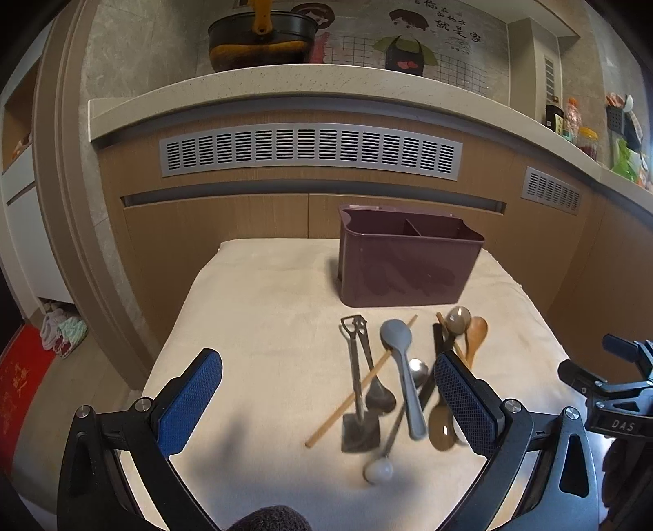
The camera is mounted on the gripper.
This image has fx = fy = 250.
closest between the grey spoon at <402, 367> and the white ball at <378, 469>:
the white ball
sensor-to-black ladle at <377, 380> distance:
22.9 centimetres
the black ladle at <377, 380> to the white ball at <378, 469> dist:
9.6 centimetres
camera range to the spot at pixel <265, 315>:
29.9 centimetres
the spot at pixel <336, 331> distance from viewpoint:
28.3 centimetres
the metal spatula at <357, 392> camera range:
21.6 centimetres
